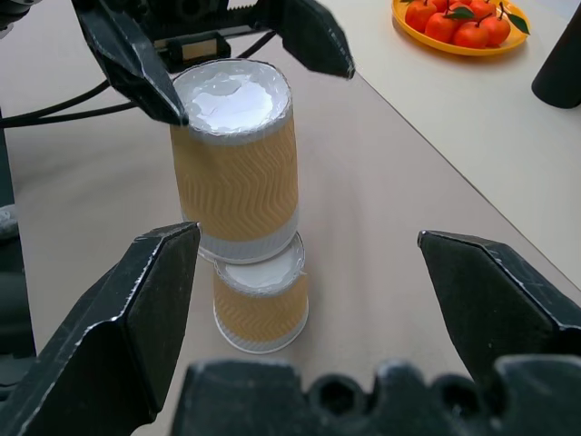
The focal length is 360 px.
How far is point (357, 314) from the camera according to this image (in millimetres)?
264

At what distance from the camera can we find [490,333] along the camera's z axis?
7.2 cm

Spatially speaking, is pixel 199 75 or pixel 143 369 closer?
pixel 143 369

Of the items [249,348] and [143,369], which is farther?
[249,348]

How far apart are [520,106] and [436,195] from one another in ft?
0.649

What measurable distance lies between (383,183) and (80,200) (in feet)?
0.919

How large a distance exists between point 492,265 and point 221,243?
130mm

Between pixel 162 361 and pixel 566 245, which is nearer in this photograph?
pixel 162 361

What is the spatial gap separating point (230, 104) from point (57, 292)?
221 mm

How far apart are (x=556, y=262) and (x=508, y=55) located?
1.089 feet

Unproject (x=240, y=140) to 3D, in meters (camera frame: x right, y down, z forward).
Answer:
(-0.018, -0.030, 0.138)

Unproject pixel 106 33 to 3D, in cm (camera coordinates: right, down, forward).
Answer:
(-6.3, -6.5, 12.5)

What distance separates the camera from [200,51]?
171 mm

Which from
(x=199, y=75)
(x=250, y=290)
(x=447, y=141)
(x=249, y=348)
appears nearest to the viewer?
(x=199, y=75)

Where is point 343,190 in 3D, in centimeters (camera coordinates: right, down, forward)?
(5.4, -2.5, 33.7)

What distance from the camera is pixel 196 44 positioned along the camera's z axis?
16.8 centimetres

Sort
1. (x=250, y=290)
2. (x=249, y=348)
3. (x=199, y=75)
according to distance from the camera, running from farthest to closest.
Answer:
1. (x=249, y=348)
2. (x=250, y=290)
3. (x=199, y=75)

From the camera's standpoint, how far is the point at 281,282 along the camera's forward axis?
196 mm

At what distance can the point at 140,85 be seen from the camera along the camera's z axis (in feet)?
0.385

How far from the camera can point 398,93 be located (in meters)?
0.432

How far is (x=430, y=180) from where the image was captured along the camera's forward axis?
0.350 metres

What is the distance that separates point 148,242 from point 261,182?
3.35 inches

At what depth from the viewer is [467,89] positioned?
0.442 metres
